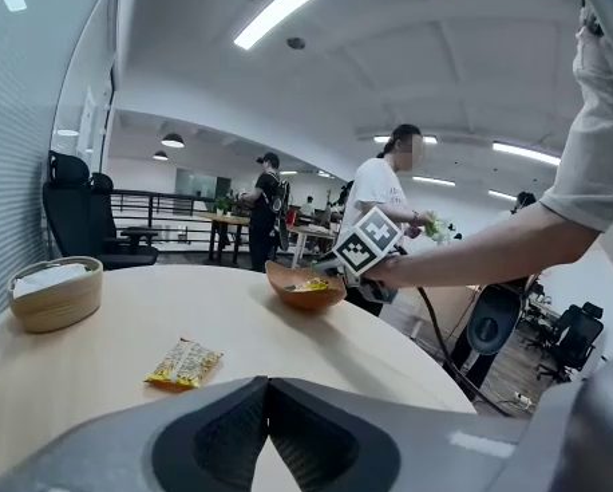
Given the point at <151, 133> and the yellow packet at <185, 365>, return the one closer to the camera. the yellow packet at <185, 365>
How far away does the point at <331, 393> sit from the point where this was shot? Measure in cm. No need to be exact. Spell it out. eight centimetres
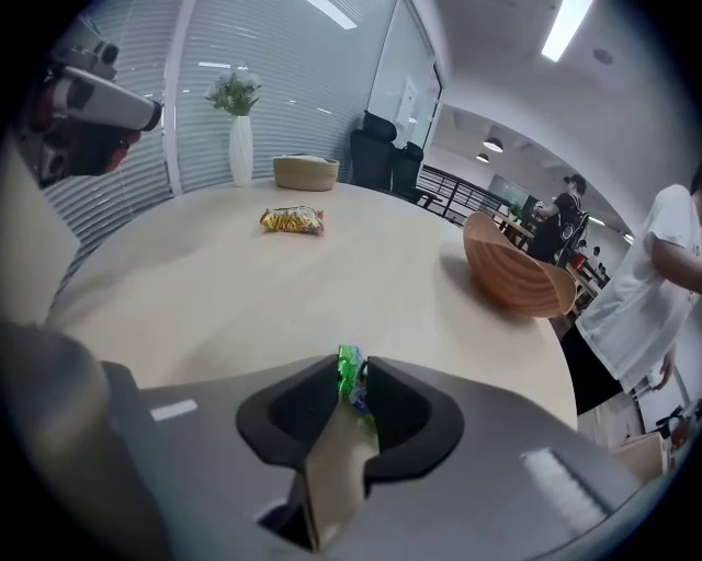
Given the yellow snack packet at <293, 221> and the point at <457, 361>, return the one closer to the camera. the point at <457, 361>
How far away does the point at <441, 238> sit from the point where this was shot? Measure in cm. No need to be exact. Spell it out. thirty-seven centimetres
